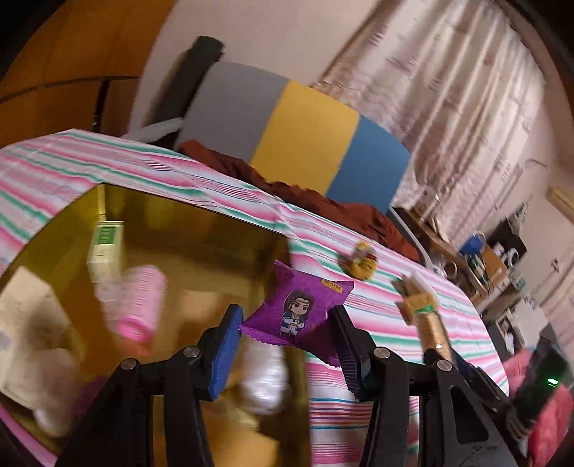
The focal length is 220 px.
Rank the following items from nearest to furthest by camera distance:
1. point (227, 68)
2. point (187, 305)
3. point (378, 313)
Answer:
point (187, 305), point (378, 313), point (227, 68)

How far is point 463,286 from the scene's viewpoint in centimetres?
156.6

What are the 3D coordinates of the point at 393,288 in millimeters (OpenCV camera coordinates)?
(233, 80, 430)

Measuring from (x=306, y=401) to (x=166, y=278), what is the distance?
0.187m

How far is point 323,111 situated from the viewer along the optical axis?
0.852 m

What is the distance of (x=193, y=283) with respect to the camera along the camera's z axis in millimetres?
230

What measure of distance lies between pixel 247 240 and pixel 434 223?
139.3cm

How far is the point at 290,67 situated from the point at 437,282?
122.8cm

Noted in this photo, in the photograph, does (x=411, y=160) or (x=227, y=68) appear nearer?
(x=227, y=68)

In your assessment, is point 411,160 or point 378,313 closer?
point 378,313

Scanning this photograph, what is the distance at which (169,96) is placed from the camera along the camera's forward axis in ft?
2.574

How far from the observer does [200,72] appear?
750mm

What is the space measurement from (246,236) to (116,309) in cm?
18.0

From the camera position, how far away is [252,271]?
0.937 ft

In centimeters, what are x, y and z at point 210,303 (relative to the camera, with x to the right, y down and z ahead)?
(-6.0, 4.2, 16.7)

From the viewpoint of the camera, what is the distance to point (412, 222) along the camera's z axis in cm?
114.1

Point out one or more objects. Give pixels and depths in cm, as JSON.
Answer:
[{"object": "tan packet", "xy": [418, 301], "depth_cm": 36.8}, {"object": "small yellow packet", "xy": [361, 262], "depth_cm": 37.0}, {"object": "striped cloth", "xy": [387, 323], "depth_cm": 32.8}, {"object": "purple snack packet", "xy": [297, 310], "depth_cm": 11.5}, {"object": "white packet", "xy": [263, 380], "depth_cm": 14.5}, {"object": "green-and-white carton", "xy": [103, 248], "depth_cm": 16.8}]

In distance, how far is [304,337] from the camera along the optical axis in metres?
0.110
